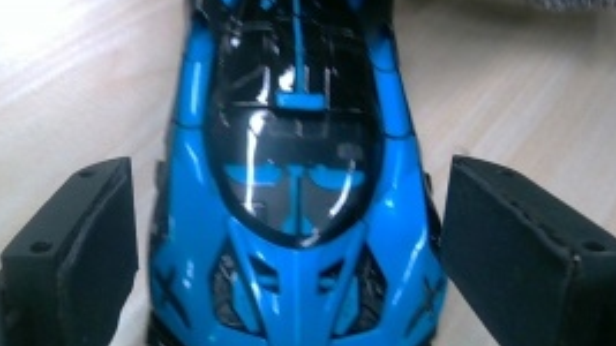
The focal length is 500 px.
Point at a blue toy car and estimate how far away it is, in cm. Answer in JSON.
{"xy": [296, 275], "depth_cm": 10.9}
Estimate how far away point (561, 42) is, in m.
0.186
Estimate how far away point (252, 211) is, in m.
0.115
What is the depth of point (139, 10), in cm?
18.5
